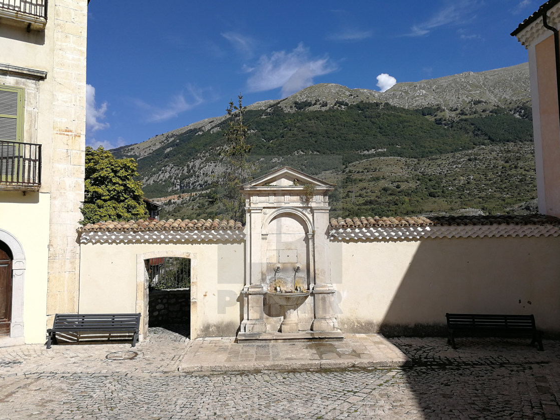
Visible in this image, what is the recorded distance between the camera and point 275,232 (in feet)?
31.0

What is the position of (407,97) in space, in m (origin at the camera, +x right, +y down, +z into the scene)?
(21.61, -19.19, 62.11)

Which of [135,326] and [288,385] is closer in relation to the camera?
[288,385]

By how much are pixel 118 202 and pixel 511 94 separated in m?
62.2

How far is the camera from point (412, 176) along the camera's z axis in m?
30.4

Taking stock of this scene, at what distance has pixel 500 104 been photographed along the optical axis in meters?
49.2

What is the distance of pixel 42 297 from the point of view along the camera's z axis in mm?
9035

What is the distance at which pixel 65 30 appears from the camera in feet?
31.6

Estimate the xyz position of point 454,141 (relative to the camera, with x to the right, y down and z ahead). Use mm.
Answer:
(18546, -7302, 38863)

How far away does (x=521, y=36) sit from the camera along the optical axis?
10.6 m

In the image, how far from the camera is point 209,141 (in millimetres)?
40660

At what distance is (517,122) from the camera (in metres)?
40.0

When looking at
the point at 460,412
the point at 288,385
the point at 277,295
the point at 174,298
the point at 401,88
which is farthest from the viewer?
the point at 401,88

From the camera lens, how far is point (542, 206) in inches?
400

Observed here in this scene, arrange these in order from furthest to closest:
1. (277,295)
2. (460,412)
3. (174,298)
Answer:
(174,298) > (277,295) > (460,412)

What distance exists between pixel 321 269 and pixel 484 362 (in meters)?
3.94

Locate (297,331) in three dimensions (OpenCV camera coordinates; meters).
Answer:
(0.44, 3.01, 9.05)

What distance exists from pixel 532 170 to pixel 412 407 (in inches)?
1086

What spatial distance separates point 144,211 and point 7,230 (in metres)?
4.86

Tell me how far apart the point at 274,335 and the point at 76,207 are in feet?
19.8

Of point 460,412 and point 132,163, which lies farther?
point 132,163

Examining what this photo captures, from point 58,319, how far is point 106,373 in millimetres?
2858

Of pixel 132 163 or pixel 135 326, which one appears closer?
pixel 135 326
